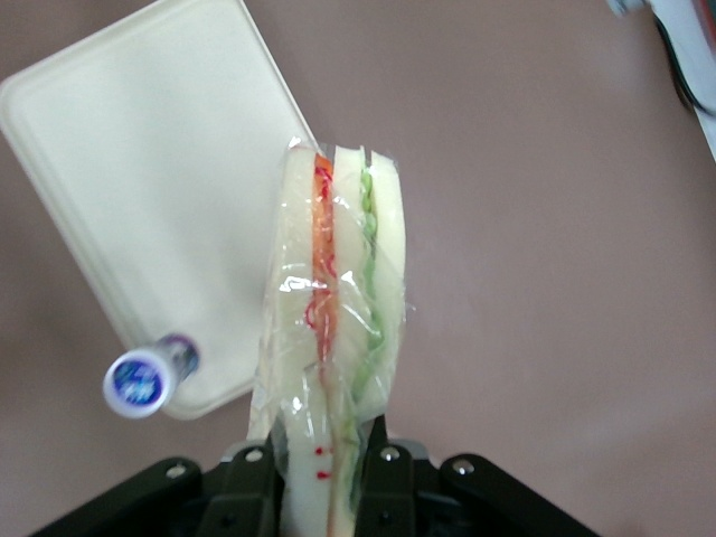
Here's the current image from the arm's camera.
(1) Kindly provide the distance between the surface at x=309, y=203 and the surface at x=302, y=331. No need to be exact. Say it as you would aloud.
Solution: Two inches
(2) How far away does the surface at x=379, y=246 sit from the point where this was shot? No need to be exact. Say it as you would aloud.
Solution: Six inches
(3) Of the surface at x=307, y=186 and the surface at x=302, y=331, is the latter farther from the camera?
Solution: No
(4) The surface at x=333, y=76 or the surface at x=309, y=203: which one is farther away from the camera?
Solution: The surface at x=333, y=76
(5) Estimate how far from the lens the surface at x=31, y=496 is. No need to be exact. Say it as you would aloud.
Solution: Eighteen inches
